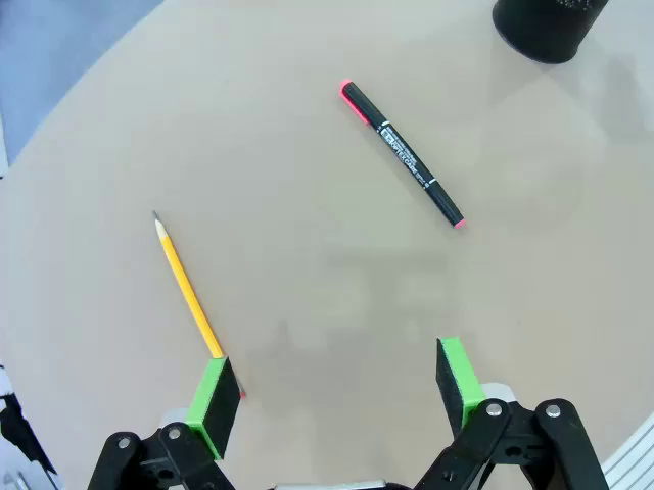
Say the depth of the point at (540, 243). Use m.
0.232 m.
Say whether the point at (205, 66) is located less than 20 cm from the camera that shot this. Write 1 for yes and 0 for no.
0
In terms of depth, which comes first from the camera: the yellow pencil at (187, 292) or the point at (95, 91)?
The yellow pencil at (187, 292).
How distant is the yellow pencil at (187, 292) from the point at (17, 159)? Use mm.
319 mm.
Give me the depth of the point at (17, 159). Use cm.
33.0 cm.
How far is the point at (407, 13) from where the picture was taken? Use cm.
26.5 cm.
